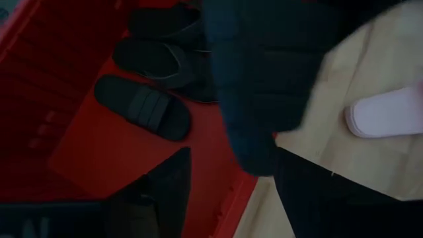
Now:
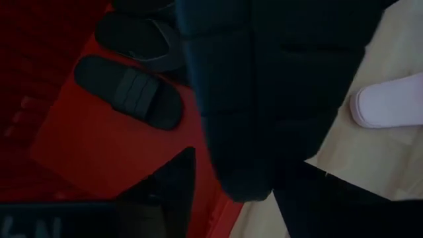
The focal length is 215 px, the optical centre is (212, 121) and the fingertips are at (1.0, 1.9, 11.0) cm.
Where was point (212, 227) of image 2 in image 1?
[220, 221]
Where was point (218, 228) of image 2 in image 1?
[226, 222]
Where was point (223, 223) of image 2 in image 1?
[232, 215]
